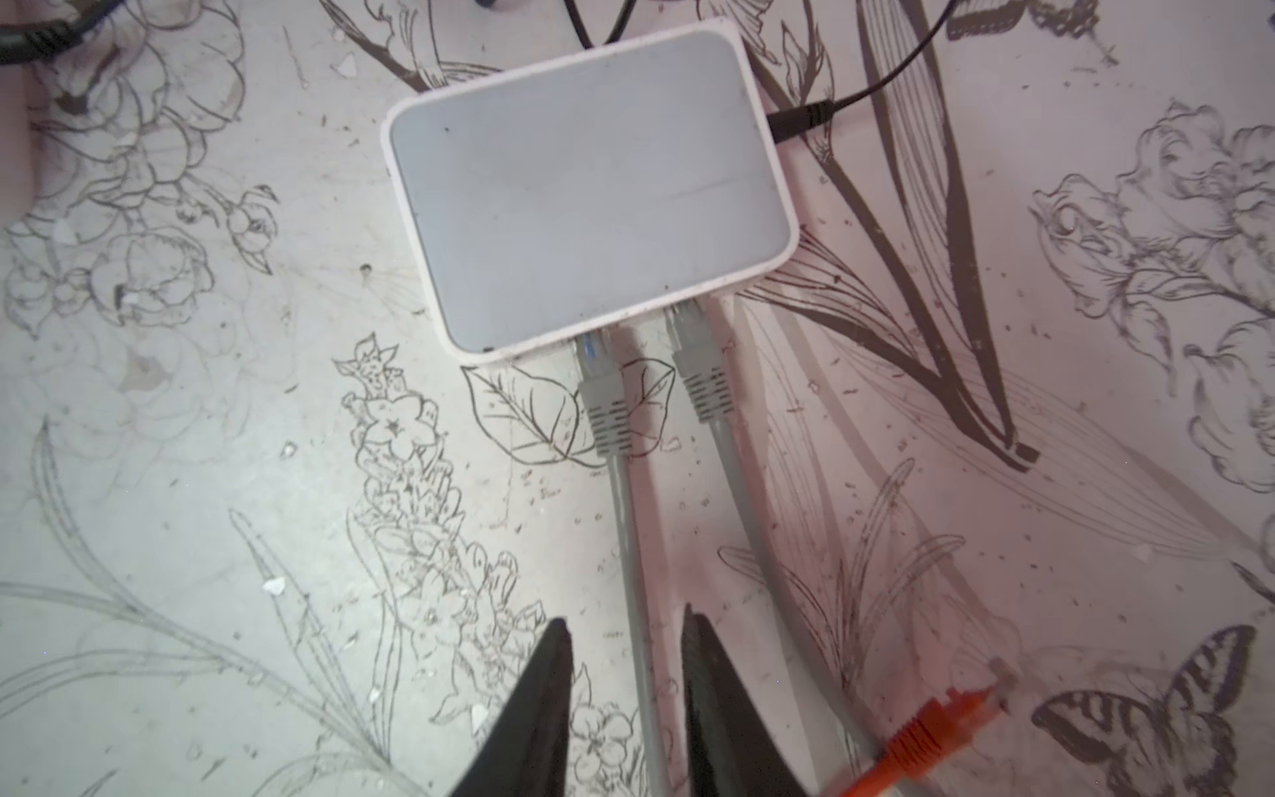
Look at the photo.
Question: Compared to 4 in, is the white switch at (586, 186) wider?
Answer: no

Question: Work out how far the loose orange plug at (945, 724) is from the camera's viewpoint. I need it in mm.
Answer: about 132 mm

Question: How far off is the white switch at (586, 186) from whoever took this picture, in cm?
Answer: about 12.4 cm

